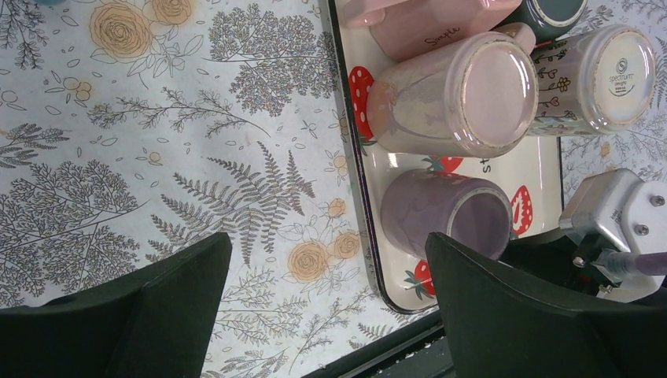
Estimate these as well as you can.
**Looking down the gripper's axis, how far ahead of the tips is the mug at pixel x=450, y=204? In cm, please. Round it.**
9

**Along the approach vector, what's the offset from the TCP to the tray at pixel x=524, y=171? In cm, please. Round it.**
20

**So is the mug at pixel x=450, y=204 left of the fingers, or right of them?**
right

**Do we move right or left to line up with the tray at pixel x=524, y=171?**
right

